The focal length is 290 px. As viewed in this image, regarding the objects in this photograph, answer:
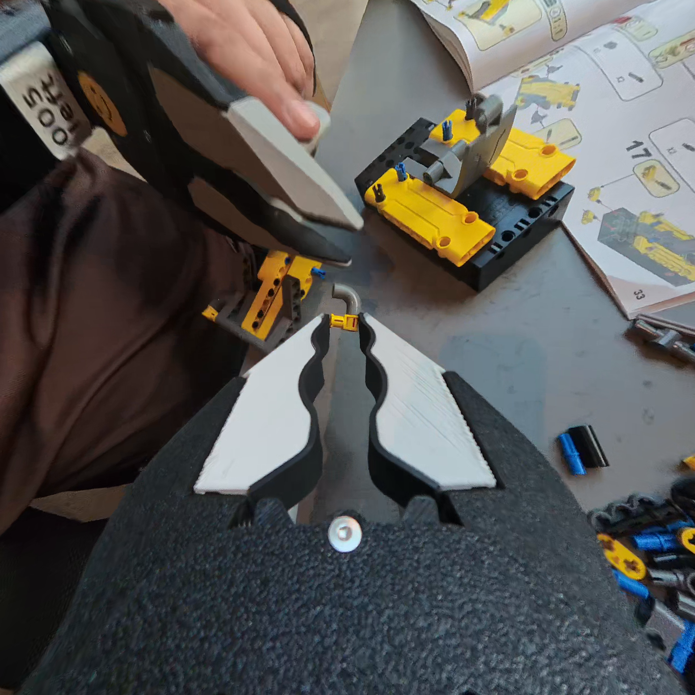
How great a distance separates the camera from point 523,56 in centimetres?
19.1

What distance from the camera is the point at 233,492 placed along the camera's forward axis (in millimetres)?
62

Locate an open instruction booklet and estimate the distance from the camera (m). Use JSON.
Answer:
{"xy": [601, 94], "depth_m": 0.161}

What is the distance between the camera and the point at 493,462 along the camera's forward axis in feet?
0.225

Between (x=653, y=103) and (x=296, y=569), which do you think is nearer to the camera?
(x=296, y=569)

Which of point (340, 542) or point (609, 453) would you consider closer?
point (340, 542)

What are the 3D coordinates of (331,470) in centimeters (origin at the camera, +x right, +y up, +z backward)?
(-0.9, -6.6, -15.7)

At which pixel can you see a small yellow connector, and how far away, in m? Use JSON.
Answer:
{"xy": [343, 322], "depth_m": 0.147}

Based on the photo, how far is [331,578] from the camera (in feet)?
0.152

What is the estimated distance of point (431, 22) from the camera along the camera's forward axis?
0.235 metres

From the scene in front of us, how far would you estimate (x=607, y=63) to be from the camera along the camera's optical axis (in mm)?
163

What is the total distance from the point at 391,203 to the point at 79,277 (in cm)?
23.1

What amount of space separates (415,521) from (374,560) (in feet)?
0.039

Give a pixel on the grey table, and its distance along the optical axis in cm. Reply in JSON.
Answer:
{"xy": [470, 357], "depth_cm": 15.0}

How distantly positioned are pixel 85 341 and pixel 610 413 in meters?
0.319

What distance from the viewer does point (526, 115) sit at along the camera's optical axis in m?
0.172

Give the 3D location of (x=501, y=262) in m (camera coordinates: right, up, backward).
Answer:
(0.077, 0.042, -0.146)

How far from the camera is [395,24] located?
0.264 m

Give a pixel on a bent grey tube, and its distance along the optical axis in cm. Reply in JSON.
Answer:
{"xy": [348, 297], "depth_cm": 15.2}

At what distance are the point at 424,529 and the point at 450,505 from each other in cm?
1.2

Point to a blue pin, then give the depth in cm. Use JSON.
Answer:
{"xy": [571, 454], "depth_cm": 11.9}

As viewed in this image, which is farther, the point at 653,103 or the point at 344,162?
the point at 344,162
